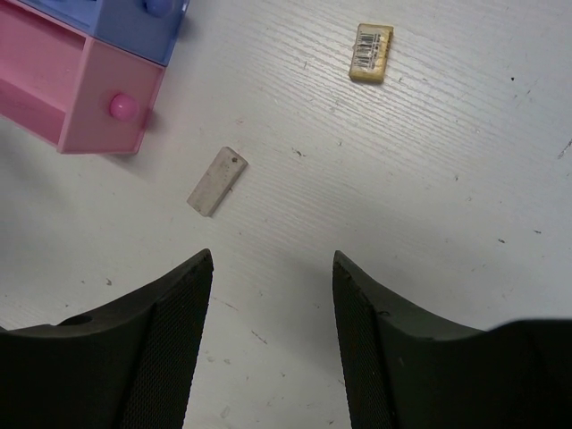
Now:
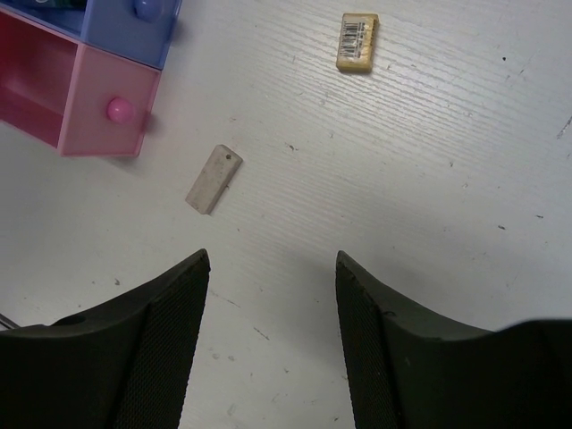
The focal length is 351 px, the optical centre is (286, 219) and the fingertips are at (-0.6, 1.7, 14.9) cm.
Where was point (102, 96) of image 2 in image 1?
[105, 91]
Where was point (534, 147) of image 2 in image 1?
[536, 165]
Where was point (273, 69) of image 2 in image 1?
[284, 73]
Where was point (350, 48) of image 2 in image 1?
[364, 59]
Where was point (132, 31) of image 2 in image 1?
[140, 26]
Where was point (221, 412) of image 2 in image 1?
[213, 415]
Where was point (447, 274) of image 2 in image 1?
[446, 284]
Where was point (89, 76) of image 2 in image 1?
[95, 71]
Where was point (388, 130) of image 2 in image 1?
[396, 141]
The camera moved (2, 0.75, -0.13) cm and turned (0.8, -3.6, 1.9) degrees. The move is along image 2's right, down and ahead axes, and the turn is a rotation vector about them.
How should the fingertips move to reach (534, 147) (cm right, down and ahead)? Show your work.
Same point in image 1: (536, 165)
Lens distortion: small
Without the rotation = (536, 165) rotated by (-0.8, 3.6, -1.9) degrees = (568, 158)
Shift in x = 568 - 534 = 34 px
Pixels from centre = 568 - 286 = 282 px
Depth = (focal length * move right - pixels from centre * move ahead) / shift = (351 * 2 - 282 * (-0.13)) / 34 = (702 - (-36.66)) / 34 = 738.66 / 34 = 21.7 cm
Right of the camera: about 15.5 cm
Down from the camera: about -4.6 cm
From the fingertips = (right, down, depth) - fingertips = (15.5, -4.6, 21.7) - (-0.6, 1.7, 14.9) = (16.1, -6.3, 6.8) cm
Between the fingers? no
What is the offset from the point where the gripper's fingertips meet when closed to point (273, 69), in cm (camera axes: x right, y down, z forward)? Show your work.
Same point in image 1: (284, 73)
Lens distortion: small
Without the rotation = (284, 73) rotated by (-0.8, 3.6, -1.9) degrees = (301, 78)
Shift in x = 301 - 273 = 28 px
Pixels from centre = 301 - 286 = 15 px
Depth = (focal length * move right - pixels from centre * move ahead) / shift = (351 * 2 - 15 * (-0.13)) / 28 = (702 - (-1.95)) / 28 = 703.95 / 28 = 25.1 cm
Right of the camera = (x - centre x) * depth / focal length = (273 - 286) * 25.1 / 351 = -0.9 cm
Down from the camera = (y - centre y) * depth / focal length = (69 - 219) * 25.1 / 351 = -10.7 cm
From the fingertips = (right, down, depth) - fingertips = (-0.9, -10.7, 25.1) - (-0.6, 1.7, 14.9) = (-0.3, -12.4, 10.2) cm
Between the fingers? no
